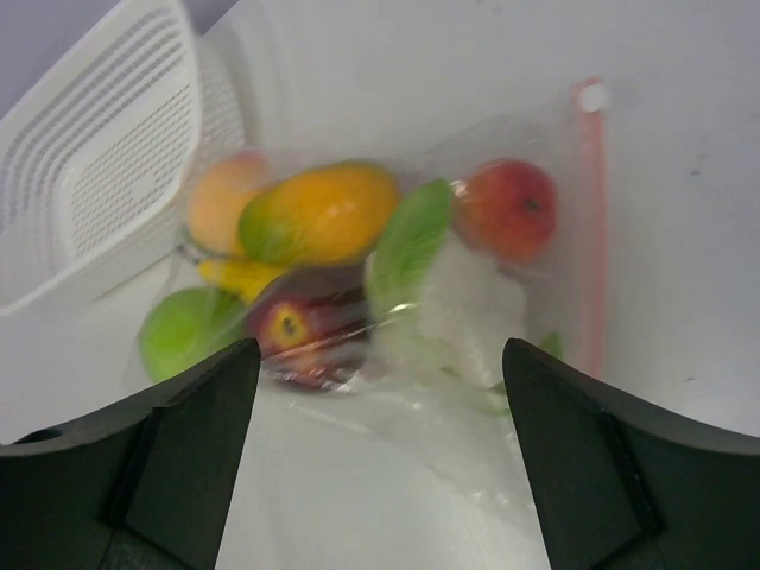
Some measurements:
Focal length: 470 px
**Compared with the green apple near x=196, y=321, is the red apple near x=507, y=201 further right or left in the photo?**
Right

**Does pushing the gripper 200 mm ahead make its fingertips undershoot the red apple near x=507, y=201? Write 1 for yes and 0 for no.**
0

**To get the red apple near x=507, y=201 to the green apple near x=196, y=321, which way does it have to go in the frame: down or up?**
Down

